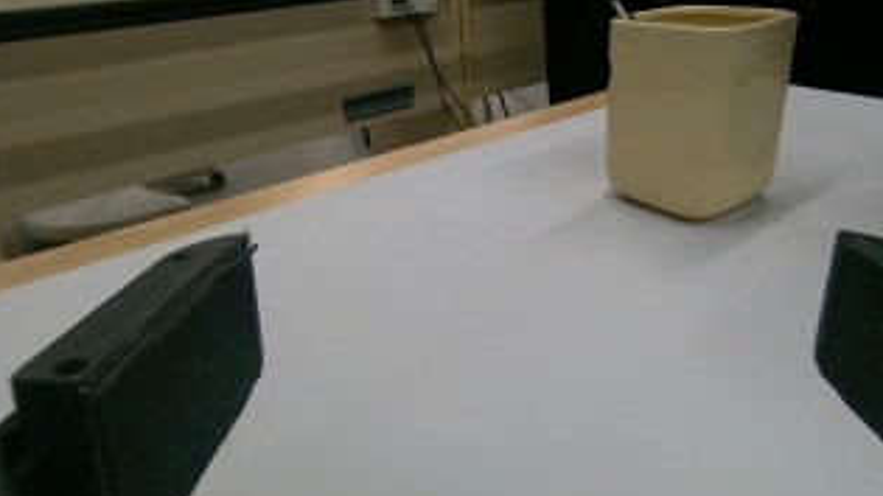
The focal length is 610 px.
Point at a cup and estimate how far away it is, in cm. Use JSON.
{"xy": [699, 57], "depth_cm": 30.7}
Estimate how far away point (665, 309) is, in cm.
27.6
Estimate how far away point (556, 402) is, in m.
0.226
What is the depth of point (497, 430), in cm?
21.5
